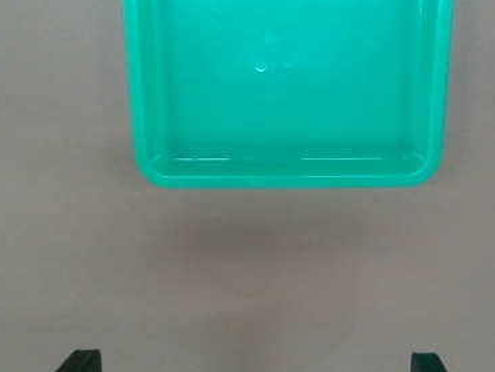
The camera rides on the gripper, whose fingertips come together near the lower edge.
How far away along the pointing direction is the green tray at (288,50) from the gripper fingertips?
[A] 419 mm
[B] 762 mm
A
